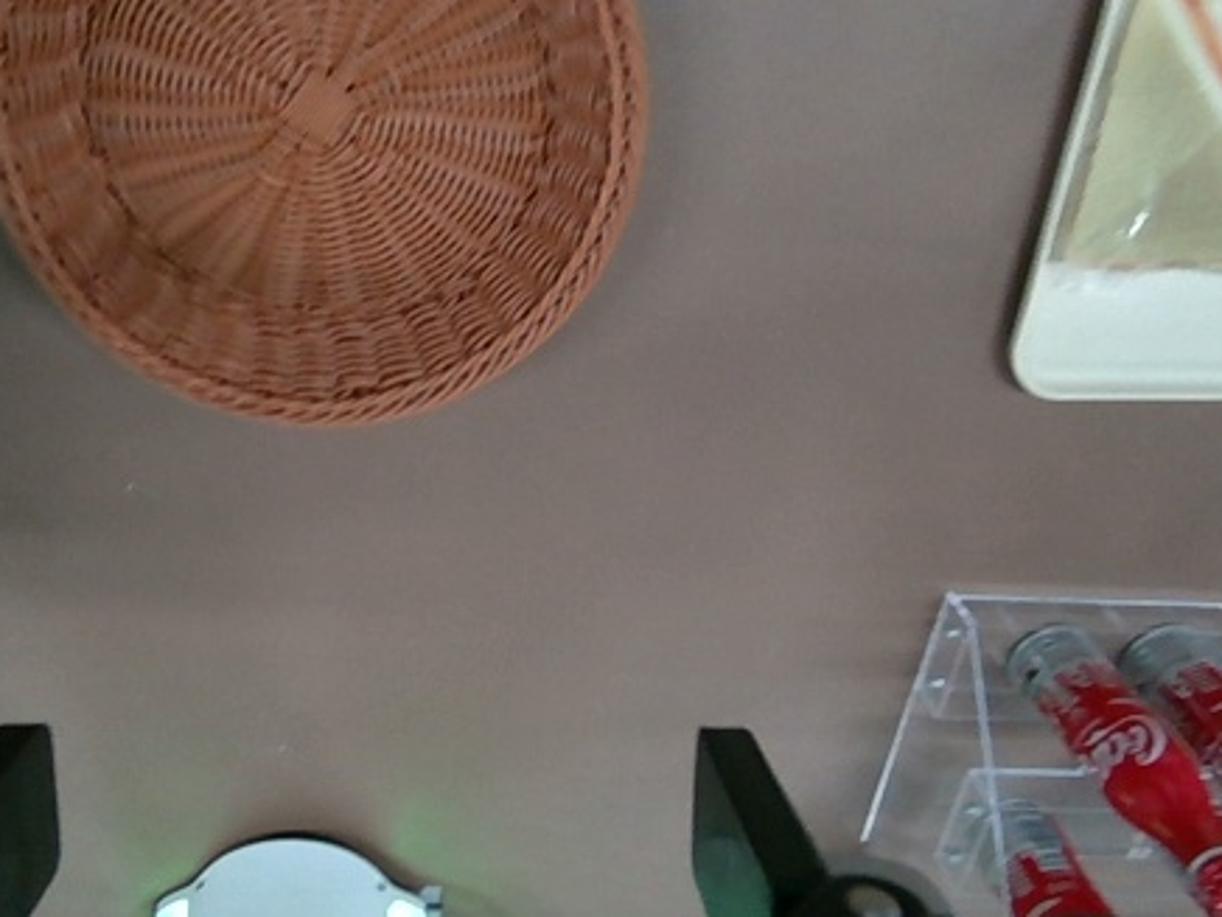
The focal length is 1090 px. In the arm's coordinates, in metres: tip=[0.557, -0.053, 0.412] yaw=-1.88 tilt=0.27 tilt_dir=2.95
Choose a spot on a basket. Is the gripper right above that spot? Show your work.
Basket: at (309, 46)
Going straight down, the gripper lands at: (405, 155)
Offset right in the picture ≈ -0.043 m
Offset up in the picture ≈ 0.051 m
Picture right, in the arm's axes = (cos(yaw), sin(yaw)) = (cos(-1.88), sin(-1.88)) = (-0.304, -0.953)
Picture up, in the arm's axes = (-sin(yaw), cos(yaw)) = (0.953, -0.304)
Move = offset right · picture right + offset up · picture up = -0.043 · (-0.304, -0.953) + 0.051 · (0.953, -0.304) = (0.062, 0.025) m
Target = tip + move = (0.557, -0.053) + (0.062, 0.025) = (0.619, -0.028) m
Distance to move = √(0.062² + 0.025²) = 0.067 m
Lined up (within 0.02 m)? 0.067 ≥ 0.02, so no
